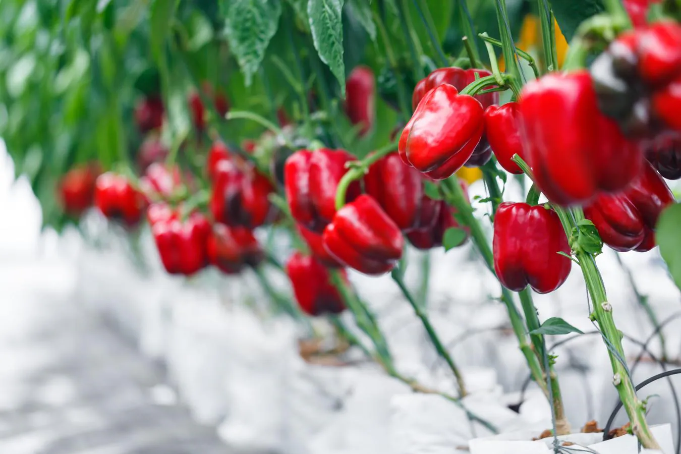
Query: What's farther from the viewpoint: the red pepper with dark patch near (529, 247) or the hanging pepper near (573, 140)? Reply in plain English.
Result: The red pepper with dark patch.
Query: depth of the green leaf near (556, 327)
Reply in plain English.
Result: Approximately 86.9 cm.
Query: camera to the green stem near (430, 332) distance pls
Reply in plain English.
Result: It's about 117.3 cm away.
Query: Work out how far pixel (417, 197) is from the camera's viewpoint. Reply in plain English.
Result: I'd estimate 108.0 cm.
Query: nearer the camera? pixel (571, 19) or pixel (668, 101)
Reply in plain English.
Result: Closer: pixel (668, 101)
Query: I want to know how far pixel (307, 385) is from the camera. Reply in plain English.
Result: About 148.2 cm from the camera.
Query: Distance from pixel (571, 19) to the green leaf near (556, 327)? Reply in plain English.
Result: It comes to 28.0 cm.
